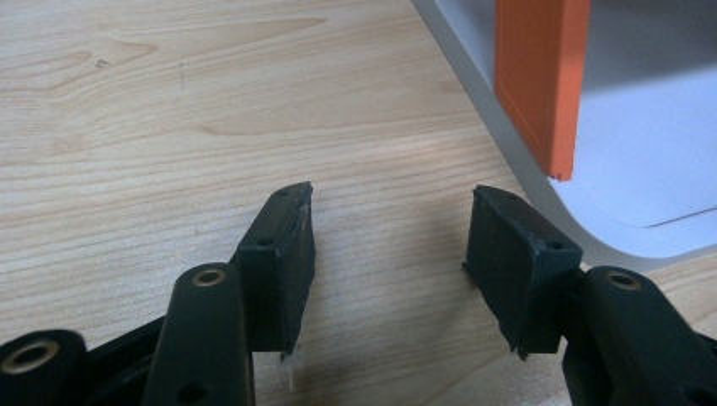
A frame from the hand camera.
What's the camera's distance to the rack seen at (660, 170)? (in cm) around 11.7 cm
Looking at this photo, what's the depth of the surface at (262, 213)? (in cm) around 8.1 cm
From the camera's point of view, which is nearer: the surface at (531, 290) or the surface at (536, 379)? the surface at (531, 290)
